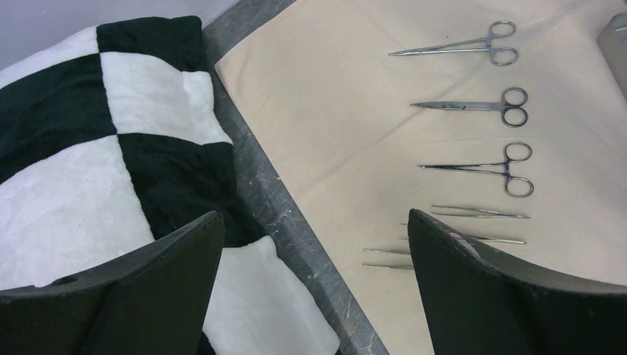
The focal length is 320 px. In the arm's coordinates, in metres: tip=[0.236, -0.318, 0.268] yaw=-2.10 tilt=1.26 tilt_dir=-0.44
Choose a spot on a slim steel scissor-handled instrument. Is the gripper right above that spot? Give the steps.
Slim steel scissor-handled instrument: at (503, 106)
Spot straight below the gripper: (376, 266)
Offset right in the picture ≈ 0.170 m
Offset up in the picture ≈ 0.179 m
Picture right, in the arm's axes = (cos(yaw), sin(yaw)) = (cos(-2.10), sin(-2.10)) = (-0.505, -0.863)
Picture up, in the arm's axes = (-sin(yaw), cos(yaw)) = (0.863, -0.505)
Move = offset right * picture right + offset up * picture up = 0.170 * (-0.505, -0.863) + 0.179 * (0.863, -0.505) = (0.069, -0.237) m
Target = tip + move = (0.236, -0.318) + (0.069, -0.237) = (0.305, -0.555) m
Distance to move = sqrt(0.069^2 + (-0.237)^2) = 0.247 m
Lined up (within 0.02 m)? 0.247 >= 0.02, so no
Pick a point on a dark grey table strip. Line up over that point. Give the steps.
Dark grey table strip: at (262, 188)
Spot straight below the gripper: (376, 266)
Offset right in the picture ≈ -0.152 m
Offset up in the picture ≈ 0.111 m
Picture right, in the arm's axes = (cos(yaw), sin(yaw)) = (cos(-2.10), sin(-2.10)) = (-0.505, -0.863)
Picture up, in the arm's axes = (-sin(yaw), cos(yaw)) = (0.863, -0.505)
Move = offset right * picture right + offset up * picture up = -0.152 * (-0.505, -0.863) + 0.111 * (0.863, -0.505) = (0.173, 0.075) m
Target = tip + move = (0.236, -0.318) + (0.173, 0.075) = (0.409, -0.243) m
Distance to move = sqrt(0.173^2 + 0.075^2) = 0.189 m
Lined up to begin with (within 0.02 m)? 0.189 >= 0.02, so no
